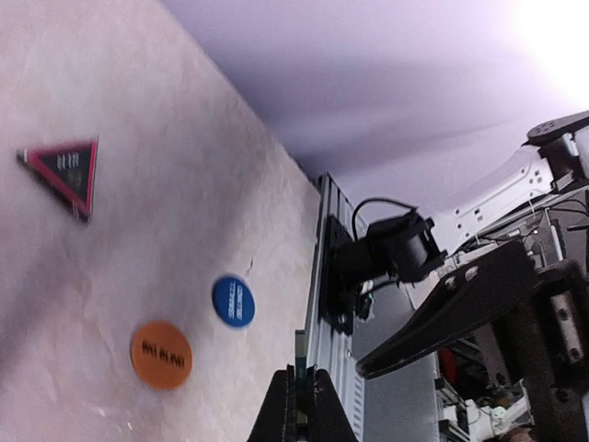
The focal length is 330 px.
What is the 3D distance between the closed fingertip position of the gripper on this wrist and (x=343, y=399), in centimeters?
30.3

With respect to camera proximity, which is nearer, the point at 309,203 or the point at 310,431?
the point at 310,431

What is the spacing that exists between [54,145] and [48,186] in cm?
3.4

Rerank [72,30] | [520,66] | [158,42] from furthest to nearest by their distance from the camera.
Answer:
1. [520,66]
2. [158,42]
3. [72,30]

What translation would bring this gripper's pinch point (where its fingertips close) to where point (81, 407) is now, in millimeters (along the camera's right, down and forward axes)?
(-121, 54, 39)

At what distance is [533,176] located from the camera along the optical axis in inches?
13.73

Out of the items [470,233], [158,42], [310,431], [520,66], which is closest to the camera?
[310,431]

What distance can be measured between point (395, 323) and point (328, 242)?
251 millimetres

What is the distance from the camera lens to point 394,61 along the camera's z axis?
45.7 cm

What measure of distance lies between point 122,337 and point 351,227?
478 mm

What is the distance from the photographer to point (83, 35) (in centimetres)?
23.2

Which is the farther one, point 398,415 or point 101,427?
point 398,415

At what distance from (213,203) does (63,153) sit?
157 mm

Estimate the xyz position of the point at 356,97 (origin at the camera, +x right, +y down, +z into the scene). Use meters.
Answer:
(0.101, -0.206, 0.506)

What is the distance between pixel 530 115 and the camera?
48.7 centimetres

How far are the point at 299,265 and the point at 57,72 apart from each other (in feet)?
1.10

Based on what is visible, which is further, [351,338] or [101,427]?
[351,338]

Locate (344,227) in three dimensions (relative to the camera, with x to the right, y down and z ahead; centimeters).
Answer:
(8.4, 1.1, 55.3)

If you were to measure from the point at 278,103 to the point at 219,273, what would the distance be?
1.146 ft

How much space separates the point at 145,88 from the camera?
0.29m

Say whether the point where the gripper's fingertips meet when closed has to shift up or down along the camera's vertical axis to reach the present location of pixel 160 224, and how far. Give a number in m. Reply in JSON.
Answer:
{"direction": "up", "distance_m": 0.049}

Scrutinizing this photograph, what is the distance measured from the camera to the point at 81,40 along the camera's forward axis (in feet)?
0.75

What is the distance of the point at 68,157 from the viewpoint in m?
0.18

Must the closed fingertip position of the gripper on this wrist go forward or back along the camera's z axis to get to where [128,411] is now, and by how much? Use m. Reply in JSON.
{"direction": "forward", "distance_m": 0.062}

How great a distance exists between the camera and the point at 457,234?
14.87 inches

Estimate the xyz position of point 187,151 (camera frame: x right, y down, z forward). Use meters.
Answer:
(-0.108, -0.070, 0.309)

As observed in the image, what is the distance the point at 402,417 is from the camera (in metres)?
0.46
